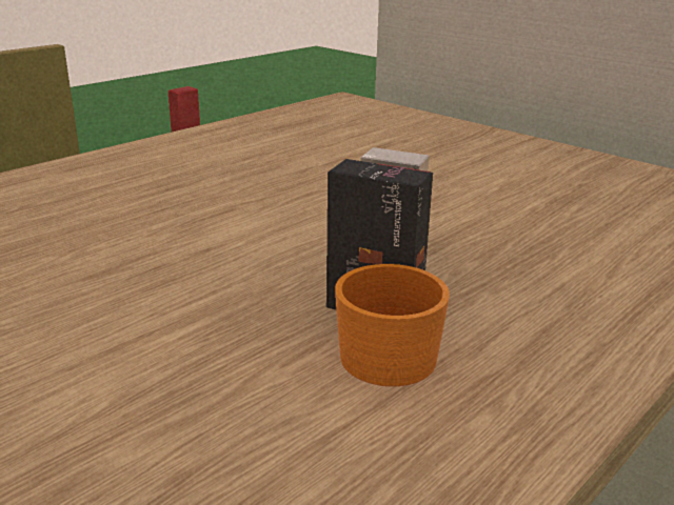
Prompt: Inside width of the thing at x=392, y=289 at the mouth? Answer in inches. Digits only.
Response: 2.4

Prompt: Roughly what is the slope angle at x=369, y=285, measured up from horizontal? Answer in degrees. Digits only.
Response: 86

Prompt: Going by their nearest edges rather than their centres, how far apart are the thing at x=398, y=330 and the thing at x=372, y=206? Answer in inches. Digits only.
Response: 0.2

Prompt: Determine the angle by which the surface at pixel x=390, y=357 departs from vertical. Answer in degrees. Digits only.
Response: 5

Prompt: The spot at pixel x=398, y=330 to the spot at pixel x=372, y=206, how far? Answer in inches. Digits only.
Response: 3.7

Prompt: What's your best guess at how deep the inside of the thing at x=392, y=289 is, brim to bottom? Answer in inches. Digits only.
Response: 1.6

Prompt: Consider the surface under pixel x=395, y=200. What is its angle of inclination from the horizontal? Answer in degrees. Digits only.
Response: 90

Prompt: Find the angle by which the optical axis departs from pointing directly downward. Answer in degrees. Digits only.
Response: 64

